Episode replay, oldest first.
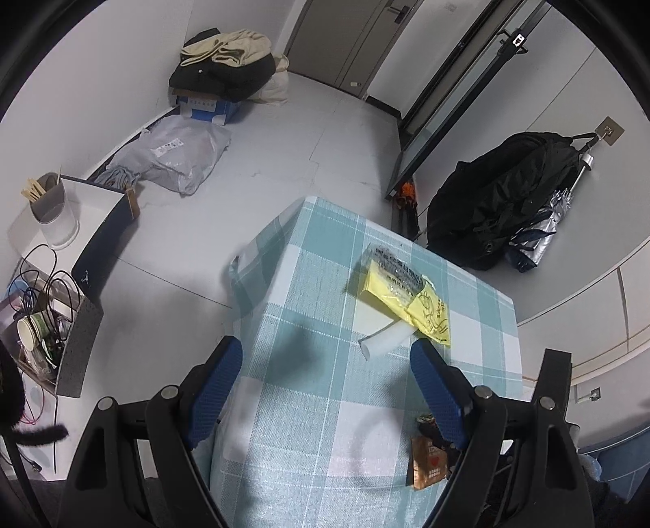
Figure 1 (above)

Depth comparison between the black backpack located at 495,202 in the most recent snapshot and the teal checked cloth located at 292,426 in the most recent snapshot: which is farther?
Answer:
The black backpack sits farther back.
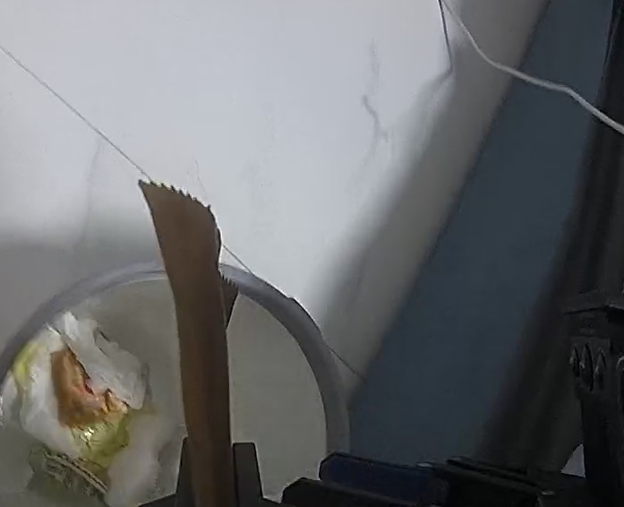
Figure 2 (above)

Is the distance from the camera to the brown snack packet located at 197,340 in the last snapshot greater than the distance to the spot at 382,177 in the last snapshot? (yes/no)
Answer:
no
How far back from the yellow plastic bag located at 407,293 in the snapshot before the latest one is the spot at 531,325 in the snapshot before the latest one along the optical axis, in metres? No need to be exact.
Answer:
That's about 0.16 metres.
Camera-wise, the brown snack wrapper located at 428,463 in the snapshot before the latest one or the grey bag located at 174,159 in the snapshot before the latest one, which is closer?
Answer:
It's the brown snack wrapper.
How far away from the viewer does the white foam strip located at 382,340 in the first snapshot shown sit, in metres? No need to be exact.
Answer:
0.24 metres, roughly.
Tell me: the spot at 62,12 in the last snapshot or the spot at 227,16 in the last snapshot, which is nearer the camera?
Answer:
The closer one is the spot at 62,12 in the last snapshot.
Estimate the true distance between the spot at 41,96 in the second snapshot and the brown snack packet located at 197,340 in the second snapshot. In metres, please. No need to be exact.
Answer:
I get 0.44 metres.
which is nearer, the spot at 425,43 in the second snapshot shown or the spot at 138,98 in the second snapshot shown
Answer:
It looks like the spot at 138,98 in the second snapshot shown is nearer.
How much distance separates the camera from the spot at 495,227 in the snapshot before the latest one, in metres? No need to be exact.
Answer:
Depth: 0.43 metres.
